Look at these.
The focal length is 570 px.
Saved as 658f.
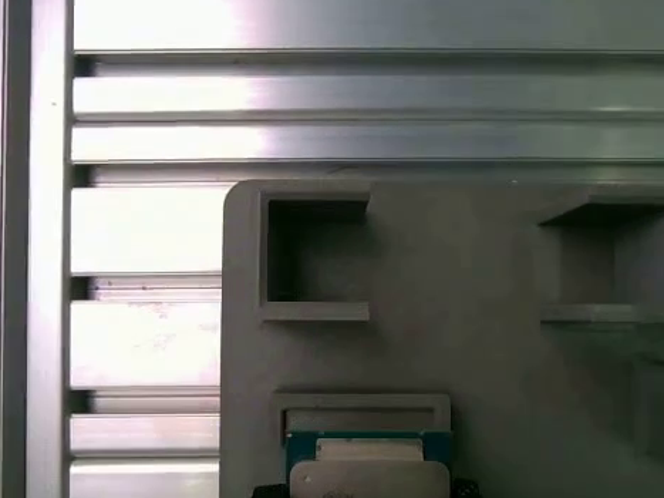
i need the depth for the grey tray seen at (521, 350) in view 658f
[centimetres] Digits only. 19.0
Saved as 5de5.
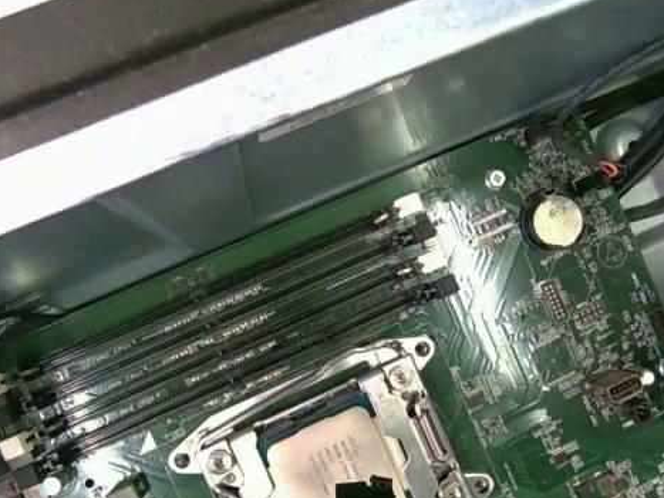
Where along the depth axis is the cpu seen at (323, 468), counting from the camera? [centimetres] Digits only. 19.1
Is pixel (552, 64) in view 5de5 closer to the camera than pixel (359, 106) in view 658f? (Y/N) Y.
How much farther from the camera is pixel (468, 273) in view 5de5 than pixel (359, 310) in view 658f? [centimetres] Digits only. 6.0
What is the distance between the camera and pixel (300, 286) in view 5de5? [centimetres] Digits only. 20.2
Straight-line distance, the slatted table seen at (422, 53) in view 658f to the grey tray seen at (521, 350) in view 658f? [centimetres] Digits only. 11.1
